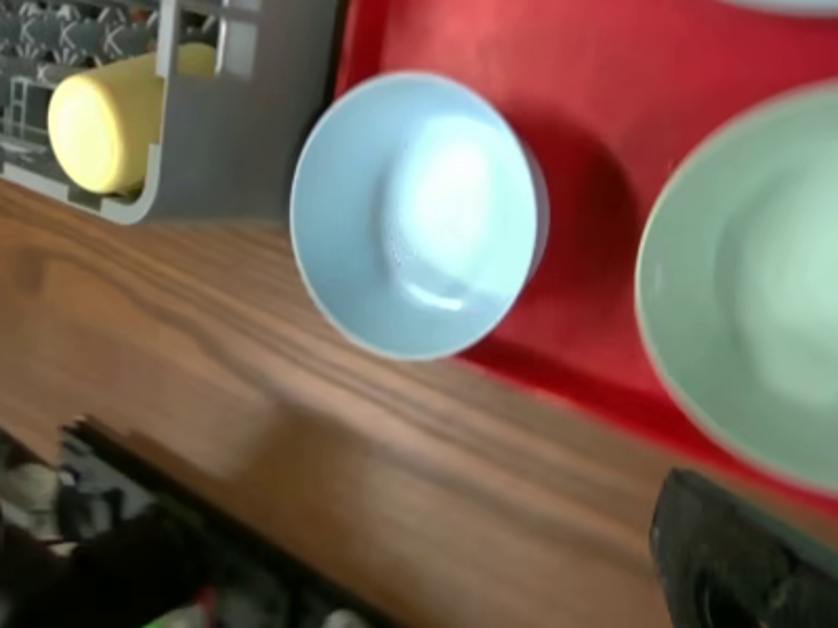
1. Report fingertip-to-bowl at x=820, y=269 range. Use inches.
About 8.8 inches
